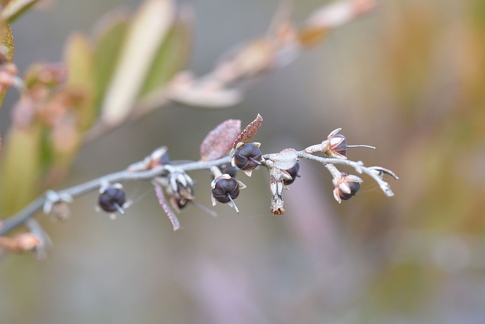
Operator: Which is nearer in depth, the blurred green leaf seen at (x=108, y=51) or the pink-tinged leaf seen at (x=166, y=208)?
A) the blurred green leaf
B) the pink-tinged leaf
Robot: B
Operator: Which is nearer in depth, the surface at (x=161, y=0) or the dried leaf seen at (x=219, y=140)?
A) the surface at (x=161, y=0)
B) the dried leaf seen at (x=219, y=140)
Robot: B
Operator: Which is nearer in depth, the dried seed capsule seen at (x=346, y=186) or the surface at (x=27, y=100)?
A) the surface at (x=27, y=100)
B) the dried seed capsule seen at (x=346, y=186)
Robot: B
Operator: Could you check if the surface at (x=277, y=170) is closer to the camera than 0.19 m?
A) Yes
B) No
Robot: A
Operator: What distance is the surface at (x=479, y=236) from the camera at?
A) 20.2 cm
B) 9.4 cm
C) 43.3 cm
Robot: A
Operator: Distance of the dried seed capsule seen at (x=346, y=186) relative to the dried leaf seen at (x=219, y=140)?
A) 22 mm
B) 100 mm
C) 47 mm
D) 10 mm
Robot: A
